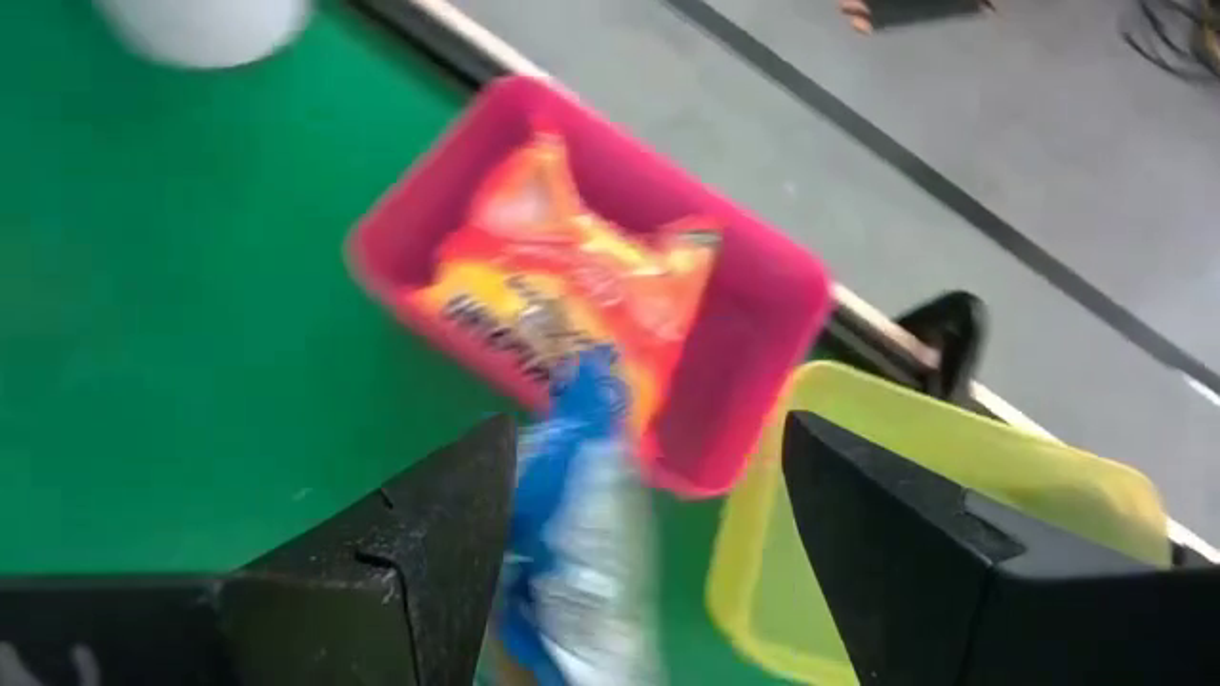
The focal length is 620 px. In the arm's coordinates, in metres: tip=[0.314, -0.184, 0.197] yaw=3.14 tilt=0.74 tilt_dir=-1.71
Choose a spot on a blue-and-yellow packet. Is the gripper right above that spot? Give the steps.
Blue-and-yellow packet: at (582, 534)
Spot straight below the gripper: (625, 488)
Offset right in the image ≈ -0.011 m
Offset up in the image ≈ -0.011 m
Image right, in the arm's axes = (cos(yaw), sin(yaw)) = (cos(3.14), sin(3.14)) = (-1.000, 0.002)
Image up, in the arm's axes = (-sin(yaw), cos(yaw)) = (-0.002, -1.000)
Move = offset right · image right + offset up · image up = -0.011 · (-1.000, 0.002) + (-0.011) · (-0.002, -1.000) = (0.011, 0.011) m
Goal = tip + move = (0.314, -0.184) + (0.011, 0.011) = (0.325, -0.173) m
Distance to move = √(0.011² + 0.011²) = 0.016 m
Lined up (within 0.02 m)? 0.016 < 0.02, so yes
